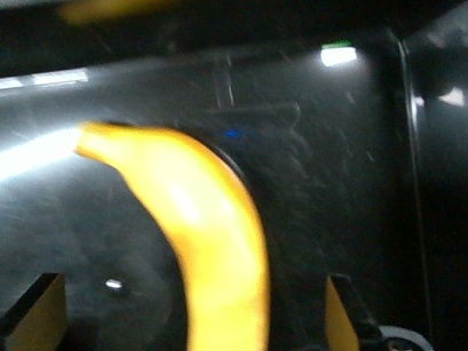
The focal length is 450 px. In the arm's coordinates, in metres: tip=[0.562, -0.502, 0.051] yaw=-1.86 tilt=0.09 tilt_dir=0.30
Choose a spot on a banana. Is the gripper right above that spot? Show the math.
Banana: at (207, 230)
Spot straight below the gripper: (200, 282)
Offset right in the image ~ 0.003 m
Offset up in the image ~ 0.022 m
Image right, in the arm's axes = (cos(yaw), sin(yaw)) = (cos(-1.86), sin(-1.86)) = (-0.285, -0.958)
Image up, in the arm's axes = (-sin(yaw), cos(yaw)) = (0.958, -0.285)
Move = offset right * image right + offset up * image up = 0.003 * (-0.285, -0.958) + 0.022 * (0.958, -0.285) = (0.020, -0.009) m
New position = tip + move = (0.562, -0.502) + (0.020, -0.009) = (0.582, -0.511) m
Distance to move = sqrt(0.020**2 + (-0.009)**2) = 0.022 m
Lined up (within 0.02 m)? 0.022 >= 0.02, so no
